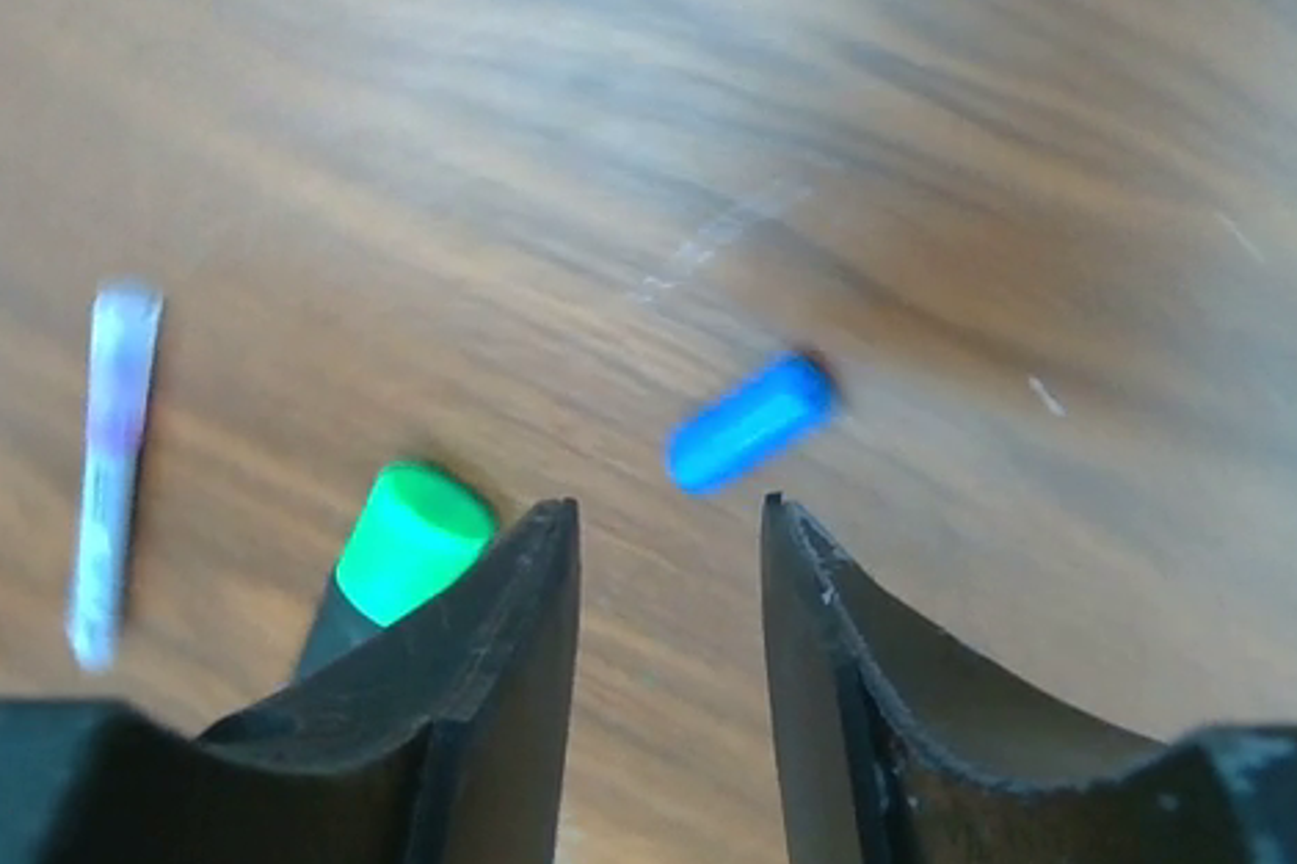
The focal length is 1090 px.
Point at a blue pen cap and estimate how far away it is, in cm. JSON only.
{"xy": [785, 401], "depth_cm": 18.5}
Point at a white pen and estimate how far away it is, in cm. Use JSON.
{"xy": [131, 310], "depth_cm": 23.5}
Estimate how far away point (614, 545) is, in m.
0.222
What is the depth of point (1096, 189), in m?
0.160
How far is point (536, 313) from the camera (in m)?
0.205
